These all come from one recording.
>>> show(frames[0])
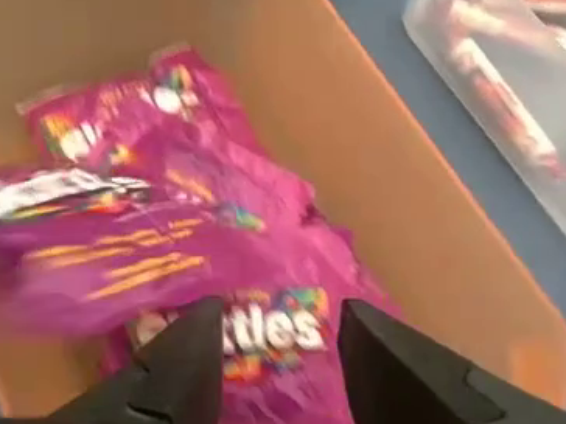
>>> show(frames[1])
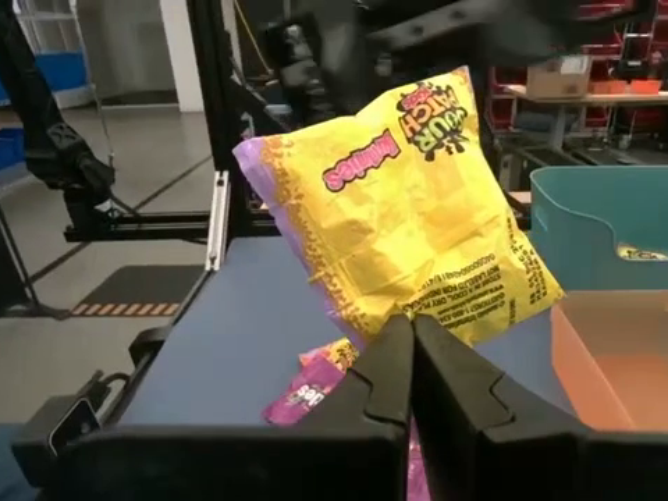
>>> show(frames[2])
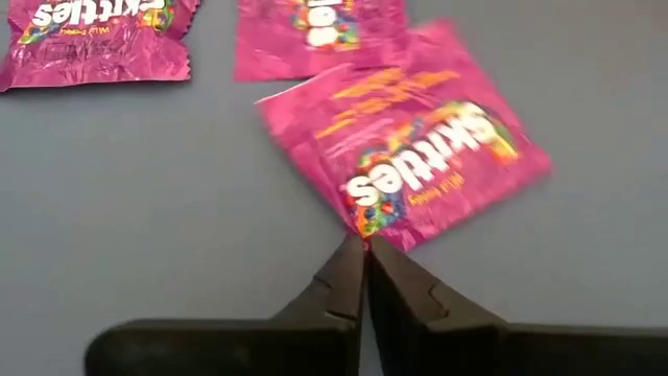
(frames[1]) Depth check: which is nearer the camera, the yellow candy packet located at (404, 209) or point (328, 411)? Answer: point (328, 411)
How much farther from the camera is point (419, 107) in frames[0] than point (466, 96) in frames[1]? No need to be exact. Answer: 11 cm
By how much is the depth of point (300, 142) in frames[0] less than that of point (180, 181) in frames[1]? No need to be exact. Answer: 351 cm
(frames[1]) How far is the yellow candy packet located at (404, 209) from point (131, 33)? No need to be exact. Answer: ~596 cm
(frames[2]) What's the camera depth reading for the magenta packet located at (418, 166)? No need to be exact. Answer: ~12 cm
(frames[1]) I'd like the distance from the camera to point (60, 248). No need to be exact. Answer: ~278 cm
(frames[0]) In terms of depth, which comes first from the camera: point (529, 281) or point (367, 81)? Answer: point (529, 281)
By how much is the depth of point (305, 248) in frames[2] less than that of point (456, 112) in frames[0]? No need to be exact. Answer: 12 cm
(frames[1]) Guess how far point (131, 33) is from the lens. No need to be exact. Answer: ~512 cm
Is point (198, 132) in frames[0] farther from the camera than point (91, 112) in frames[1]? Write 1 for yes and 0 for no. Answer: 0
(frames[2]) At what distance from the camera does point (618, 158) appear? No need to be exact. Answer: ~13 cm
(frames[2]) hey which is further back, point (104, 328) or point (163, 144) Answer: point (163, 144)
